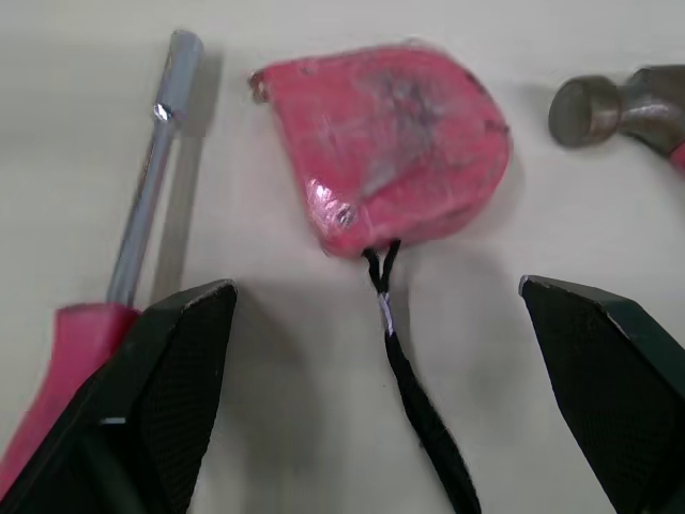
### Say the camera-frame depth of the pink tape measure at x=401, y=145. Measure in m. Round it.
0.10 m

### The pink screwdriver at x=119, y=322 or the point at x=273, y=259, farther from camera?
The point at x=273, y=259

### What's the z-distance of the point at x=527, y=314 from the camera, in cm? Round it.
10 cm

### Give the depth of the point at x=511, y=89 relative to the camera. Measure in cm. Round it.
13 cm

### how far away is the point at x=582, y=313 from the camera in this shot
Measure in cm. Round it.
7 cm

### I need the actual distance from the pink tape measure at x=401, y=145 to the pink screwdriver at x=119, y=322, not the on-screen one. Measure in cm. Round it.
8 cm

